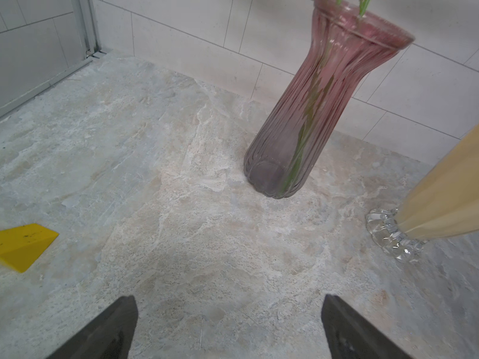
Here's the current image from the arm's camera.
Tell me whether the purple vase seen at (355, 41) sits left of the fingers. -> no
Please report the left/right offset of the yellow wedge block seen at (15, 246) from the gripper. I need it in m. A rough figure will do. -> 0.18 m to the left
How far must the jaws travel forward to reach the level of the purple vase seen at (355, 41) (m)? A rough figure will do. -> 0.16 m
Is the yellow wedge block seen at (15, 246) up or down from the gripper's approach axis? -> down
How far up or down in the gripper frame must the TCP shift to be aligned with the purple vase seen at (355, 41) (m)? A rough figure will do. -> 0.12 m up
